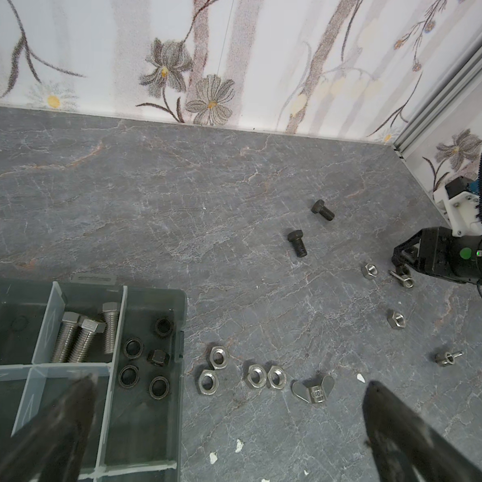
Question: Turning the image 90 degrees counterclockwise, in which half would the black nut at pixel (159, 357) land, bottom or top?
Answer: bottom

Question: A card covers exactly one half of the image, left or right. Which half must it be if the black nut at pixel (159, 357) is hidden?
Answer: left

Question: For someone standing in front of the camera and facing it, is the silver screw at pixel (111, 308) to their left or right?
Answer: right

